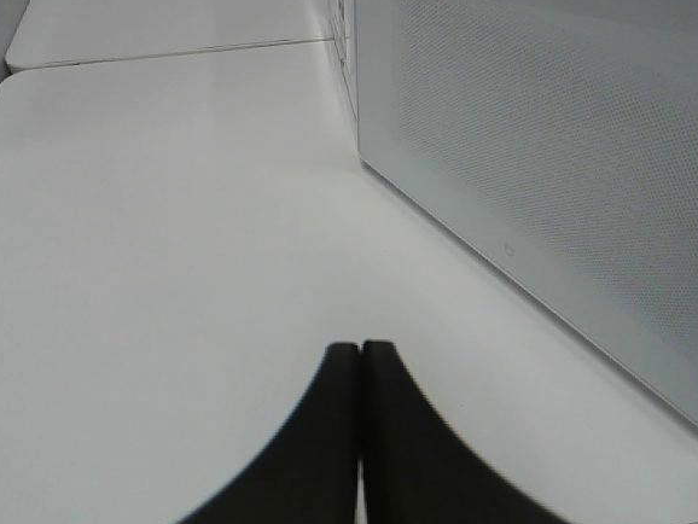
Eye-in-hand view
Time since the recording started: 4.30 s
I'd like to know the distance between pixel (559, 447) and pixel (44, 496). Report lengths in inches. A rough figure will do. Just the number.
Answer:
12
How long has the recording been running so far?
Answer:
The recording has been running for 4.30 s.
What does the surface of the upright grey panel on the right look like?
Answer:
It has a fine, regular texture of tiny dots, like mesh or perforations.
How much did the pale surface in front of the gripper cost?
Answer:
Can't tell from the photo.
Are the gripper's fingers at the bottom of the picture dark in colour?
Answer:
Yes, they're black.
